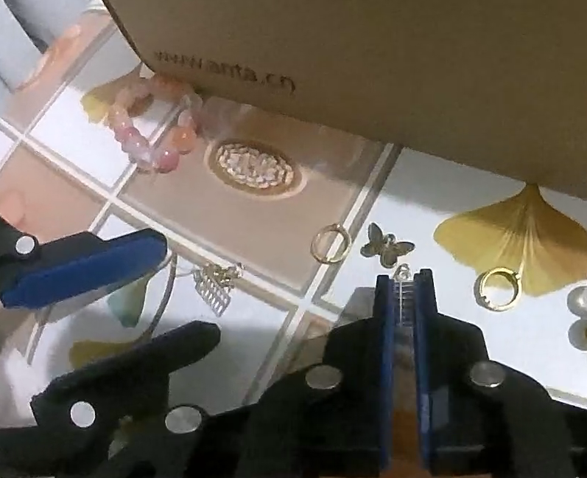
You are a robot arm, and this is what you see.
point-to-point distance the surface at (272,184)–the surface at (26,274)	9 centimeters.
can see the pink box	No.
